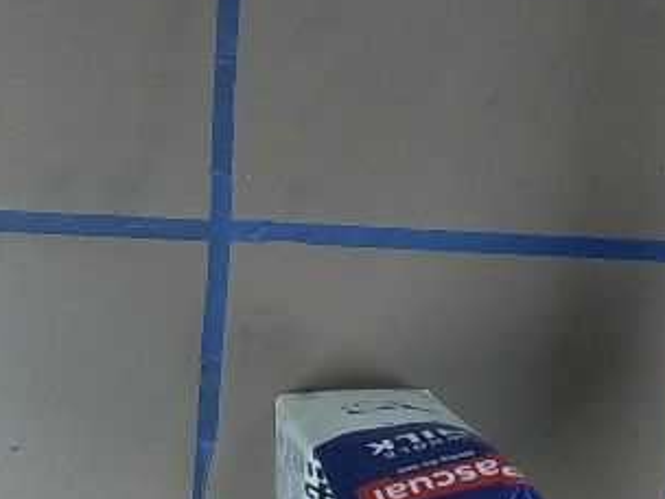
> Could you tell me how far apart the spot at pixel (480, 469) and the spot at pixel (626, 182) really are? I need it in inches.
8.7 inches.
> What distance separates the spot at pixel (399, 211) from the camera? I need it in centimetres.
49.1 centimetres.
